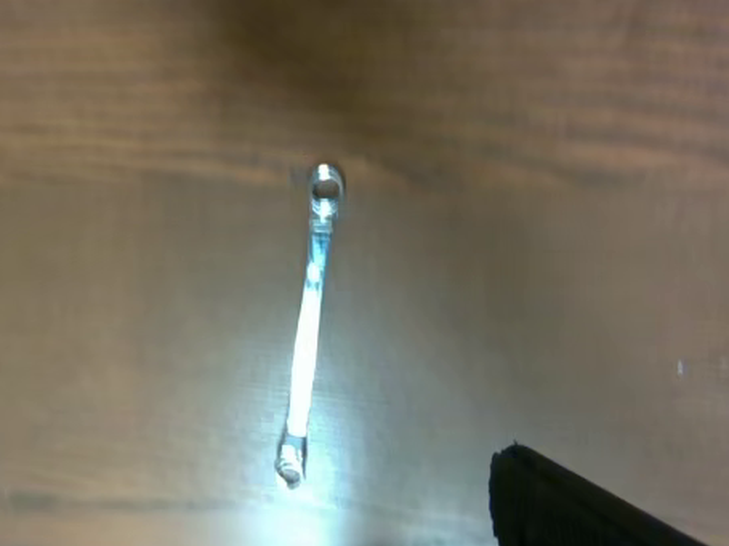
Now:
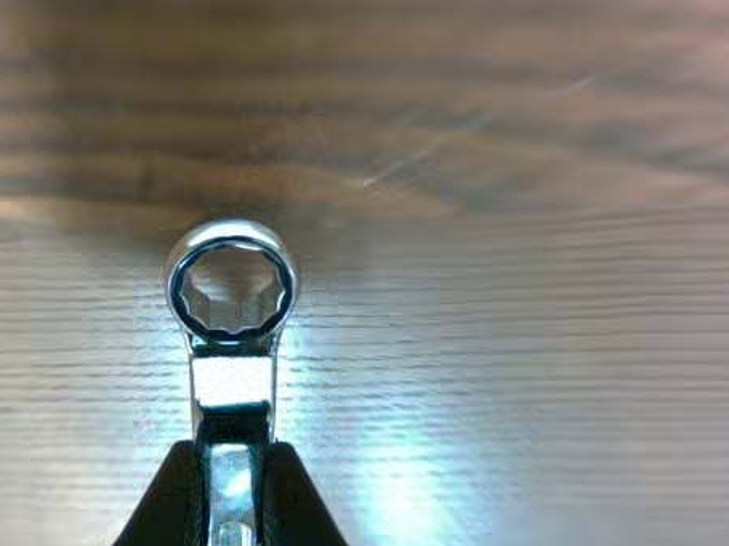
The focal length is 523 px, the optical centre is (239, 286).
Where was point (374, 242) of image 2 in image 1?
[367, 196]
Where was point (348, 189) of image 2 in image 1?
[355, 168]
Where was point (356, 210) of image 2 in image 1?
[359, 179]
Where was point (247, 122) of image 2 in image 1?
[307, 132]
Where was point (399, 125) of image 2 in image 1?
[382, 137]
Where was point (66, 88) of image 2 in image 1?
[224, 112]
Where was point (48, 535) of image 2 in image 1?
[171, 358]
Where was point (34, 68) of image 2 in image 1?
[211, 101]
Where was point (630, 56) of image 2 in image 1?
[499, 111]
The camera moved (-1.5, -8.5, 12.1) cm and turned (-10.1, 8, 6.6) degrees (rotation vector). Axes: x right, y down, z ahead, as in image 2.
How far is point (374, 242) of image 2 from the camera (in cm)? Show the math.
Same point in image 1: (367, 196)
Lens distortion: small
Without the rotation = (367, 196) rotated by (10.1, -8, -6.6) degrees = (279, 90)
Disparity in y = 90 - 242 = -152 px
Pixels from centre = 90 - 286 = -196 px
Depth = (focal length * move down - pixels from centre * move ahead) / disparity = (523 * (-8.5) - (-196) * 12.1) / (-152) = (-4445.5 - (-2371.6)) / (-152) = -2073.9 / (-152) = 13.6 cm
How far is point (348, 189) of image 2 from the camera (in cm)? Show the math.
Same point in image 1: (355, 168)
Lens distortion: small
Without the rotation = (355, 168) rotated by (10.1, -8, -6.6) degrees = (265, 60)
Disparity in y = 60 - 189 = -129 px
Pixels from centre = 60 - 286 = -226 px
Depth = (focal length * move down - pixels from centre * move ahead) / disparity = (523 * (-8.5) - (-226) * 12.1) / (-129) = (-4445.5 - (-2734.6)) / (-129) = -1710.9 / (-129) = 13.3 cm
